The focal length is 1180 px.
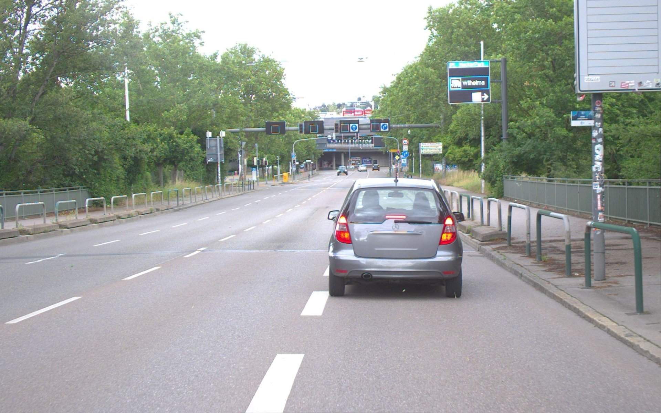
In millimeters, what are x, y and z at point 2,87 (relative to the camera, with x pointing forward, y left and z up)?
(54110, 14931, 5240)

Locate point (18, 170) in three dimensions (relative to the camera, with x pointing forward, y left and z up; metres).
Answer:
(59.27, 15.58, 1.61)

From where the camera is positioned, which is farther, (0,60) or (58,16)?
(58,16)

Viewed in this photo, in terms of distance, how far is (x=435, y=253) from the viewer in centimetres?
1436

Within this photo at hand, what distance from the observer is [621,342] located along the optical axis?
11137mm

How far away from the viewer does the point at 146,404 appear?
316 inches

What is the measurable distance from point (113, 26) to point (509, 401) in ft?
168

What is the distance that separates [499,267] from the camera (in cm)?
2088

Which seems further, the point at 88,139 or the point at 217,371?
the point at 88,139

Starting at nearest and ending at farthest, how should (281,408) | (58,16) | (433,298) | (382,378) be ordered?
(281,408)
(382,378)
(433,298)
(58,16)

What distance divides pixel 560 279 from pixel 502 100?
51.2 m

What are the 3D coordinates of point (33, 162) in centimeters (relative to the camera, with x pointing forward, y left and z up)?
(5835, 1456, 196)

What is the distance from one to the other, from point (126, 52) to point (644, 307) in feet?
154

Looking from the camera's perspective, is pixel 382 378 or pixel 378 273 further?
pixel 378 273

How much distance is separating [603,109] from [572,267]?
4166 cm

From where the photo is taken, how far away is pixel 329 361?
9922 millimetres

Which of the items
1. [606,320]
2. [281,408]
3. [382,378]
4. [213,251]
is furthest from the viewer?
[213,251]

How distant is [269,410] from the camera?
7822mm

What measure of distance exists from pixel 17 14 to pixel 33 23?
199 inches

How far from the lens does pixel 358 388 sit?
28.3ft

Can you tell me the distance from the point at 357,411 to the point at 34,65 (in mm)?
52977

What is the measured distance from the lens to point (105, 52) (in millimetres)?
60916

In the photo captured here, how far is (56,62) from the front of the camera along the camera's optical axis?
5767cm
